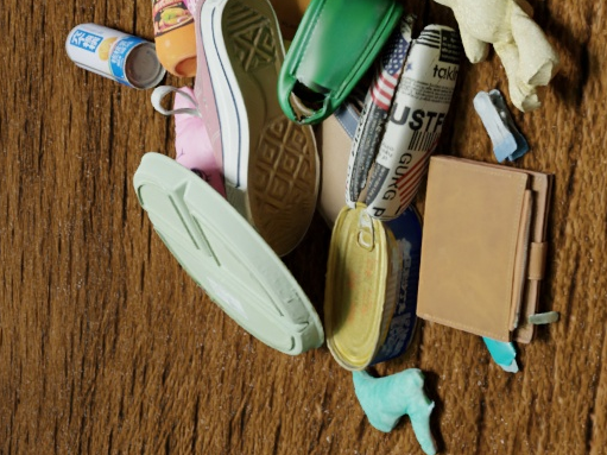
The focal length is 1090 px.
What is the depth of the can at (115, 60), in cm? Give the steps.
Opposite edges: (66, 37), (165, 73)
True span ≈ 11.7 cm
Span in the image = √((165 - 66)² + (73 - 37)²) = 105 px
Distance from the camera = focal length × true span / span in the image = 1090 × 11.7 / 105 = 121.5 cm
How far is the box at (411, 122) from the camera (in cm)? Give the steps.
Opposite edges: (446, 25), (366, 214)
True span ≈ 16.1 cm
Span in the image = √((446 - 366)² + (214 - 25)²) = 205 px
Distance from the camera = focal length × true span / span in the image = 1090 × 16.1 / 205 = 85.6 cm
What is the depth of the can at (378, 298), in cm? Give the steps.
Opposite edges: (361, 210), (353, 370)
True span ≈ 13.6 cm
Span in the image = √((361 - 353)² + (370 - 210)²) = 160 px
Distance from the camera = focal length × true span / span in the image = 1090 × 13.6 / 160 = 92.7 cm
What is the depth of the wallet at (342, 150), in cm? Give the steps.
Opposite edges: (355, 94), (332, 225)
True span ≈ 11.6 cm
Span in the image = √((355 - 332)² + (225 - 94)²) = 133 px
Distance from the camera = focal length × true span / span in the image = 1090 × 11.6 / 133 = 95.1 cm
